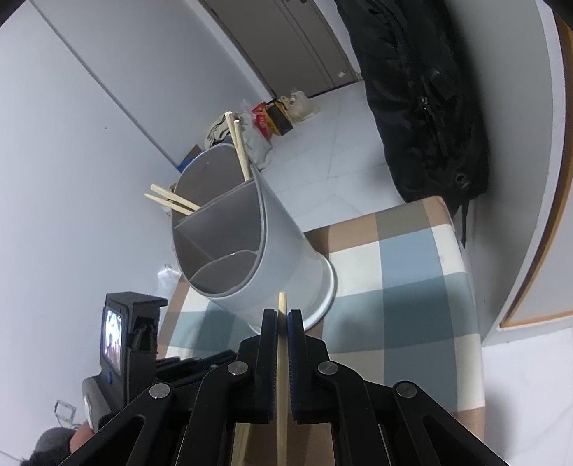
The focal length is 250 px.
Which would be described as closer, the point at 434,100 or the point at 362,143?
the point at 434,100

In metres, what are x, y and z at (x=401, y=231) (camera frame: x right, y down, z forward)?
(0.134, -0.003, 0.276)

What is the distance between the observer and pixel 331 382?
64 mm

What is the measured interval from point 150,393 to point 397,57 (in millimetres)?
323

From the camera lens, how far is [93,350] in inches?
29.88

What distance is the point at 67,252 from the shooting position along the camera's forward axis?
750 millimetres

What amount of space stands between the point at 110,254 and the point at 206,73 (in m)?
1.505

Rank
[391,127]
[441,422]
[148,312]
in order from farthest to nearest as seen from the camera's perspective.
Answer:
[391,127] > [148,312] > [441,422]

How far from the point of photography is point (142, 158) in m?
1.129

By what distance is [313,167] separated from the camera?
4.341 ft

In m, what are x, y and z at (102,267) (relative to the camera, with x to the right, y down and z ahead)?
(-0.808, 0.136, 0.892)

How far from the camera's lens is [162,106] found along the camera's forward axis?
1.252 meters

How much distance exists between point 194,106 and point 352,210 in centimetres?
128.3

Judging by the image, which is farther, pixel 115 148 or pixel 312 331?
pixel 115 148

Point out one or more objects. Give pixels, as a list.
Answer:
- grey holder [251, 249]

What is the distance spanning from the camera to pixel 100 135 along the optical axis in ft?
2.976

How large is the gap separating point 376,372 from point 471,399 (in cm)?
9.3

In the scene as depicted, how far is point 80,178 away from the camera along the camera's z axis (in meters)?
0.825
